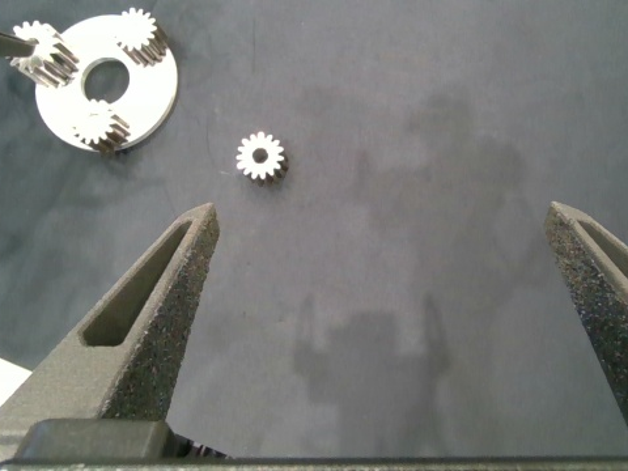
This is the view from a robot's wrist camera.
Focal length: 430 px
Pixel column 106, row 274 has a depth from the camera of 0.404 m.
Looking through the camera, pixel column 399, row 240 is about 0.378 m away.
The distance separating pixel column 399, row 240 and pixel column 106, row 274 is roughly 0.271 m.
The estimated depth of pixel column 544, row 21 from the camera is 0.391 m.
